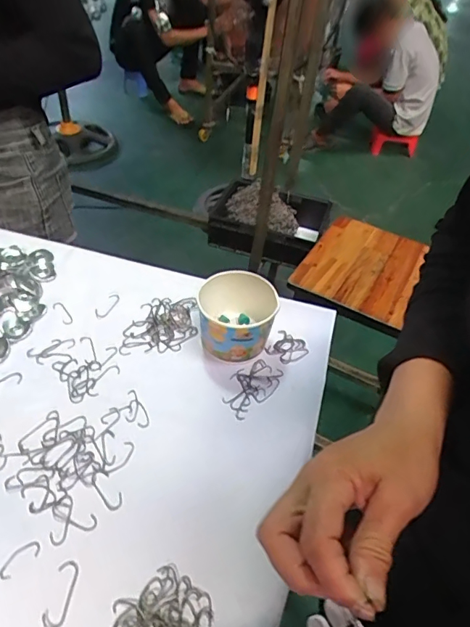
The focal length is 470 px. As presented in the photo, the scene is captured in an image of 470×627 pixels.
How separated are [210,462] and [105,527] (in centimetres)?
11.5

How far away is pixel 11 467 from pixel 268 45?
83.13 inches

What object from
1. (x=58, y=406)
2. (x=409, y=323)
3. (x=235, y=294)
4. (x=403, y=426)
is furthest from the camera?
(x=235, y=294)

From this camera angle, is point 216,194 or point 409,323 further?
point 216,194

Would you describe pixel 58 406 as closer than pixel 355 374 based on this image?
Yes

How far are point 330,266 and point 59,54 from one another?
63.7 cm

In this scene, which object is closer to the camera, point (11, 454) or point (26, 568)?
point (26, 568)

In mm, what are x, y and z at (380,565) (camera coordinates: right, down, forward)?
(74, 128, 238)

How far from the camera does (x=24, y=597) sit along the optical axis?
0.380m

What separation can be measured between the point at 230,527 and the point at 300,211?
135.1 cm

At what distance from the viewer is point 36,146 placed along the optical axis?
84.3 centimetres

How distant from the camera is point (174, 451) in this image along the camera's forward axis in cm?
48.3

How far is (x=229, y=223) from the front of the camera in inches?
60.00

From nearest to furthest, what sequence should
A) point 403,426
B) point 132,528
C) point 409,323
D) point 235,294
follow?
1. point 403,426
2. point 409,323
3. point 132,528
4. point 235,294

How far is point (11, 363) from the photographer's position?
53.9 cm

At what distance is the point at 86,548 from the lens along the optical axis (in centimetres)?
40.9

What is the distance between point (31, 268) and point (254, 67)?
1.767 meters

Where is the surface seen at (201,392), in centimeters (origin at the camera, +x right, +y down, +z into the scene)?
(-3.8, 9.1, 53.9)

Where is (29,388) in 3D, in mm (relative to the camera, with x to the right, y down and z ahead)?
(-228, 83, 521)

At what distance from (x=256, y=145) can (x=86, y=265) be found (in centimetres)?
177.2

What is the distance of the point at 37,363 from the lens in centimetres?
54.8

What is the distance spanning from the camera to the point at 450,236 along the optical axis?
0.384 meters

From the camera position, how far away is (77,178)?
2.499 meters
